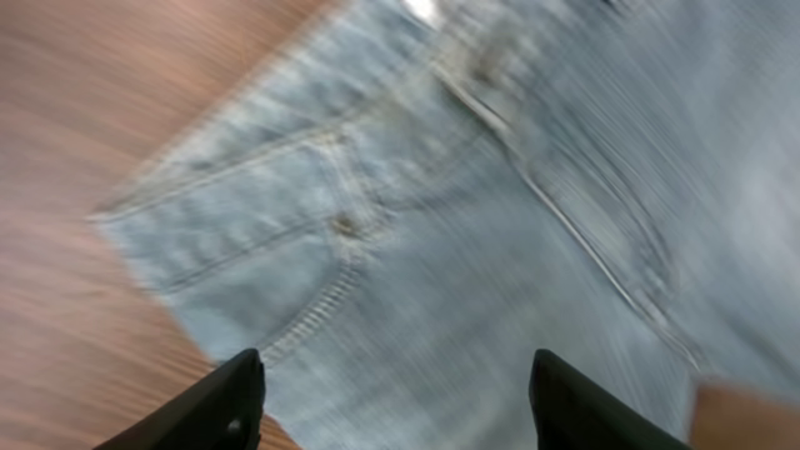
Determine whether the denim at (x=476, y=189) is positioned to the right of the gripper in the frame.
yep

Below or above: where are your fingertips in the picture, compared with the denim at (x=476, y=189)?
below

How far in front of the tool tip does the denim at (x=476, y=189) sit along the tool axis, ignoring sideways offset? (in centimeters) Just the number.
12.8

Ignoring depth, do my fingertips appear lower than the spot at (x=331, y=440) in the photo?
nope

